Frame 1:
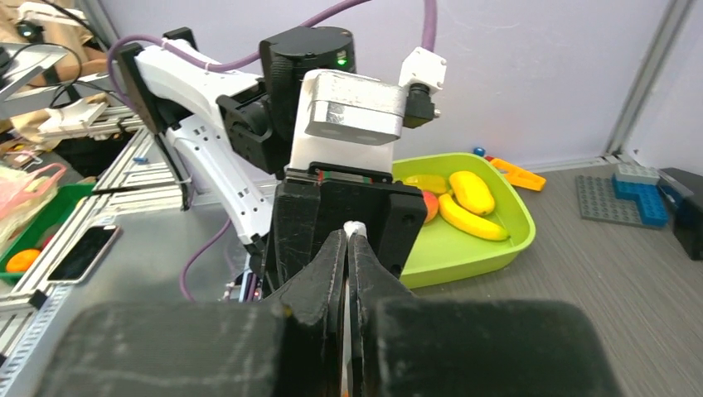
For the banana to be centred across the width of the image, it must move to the left.
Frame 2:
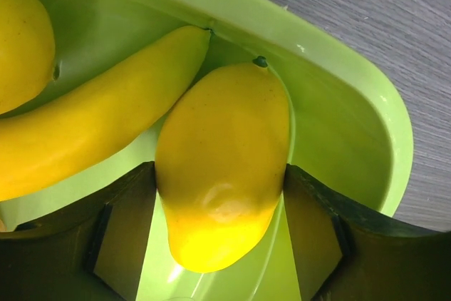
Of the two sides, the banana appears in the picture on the left.
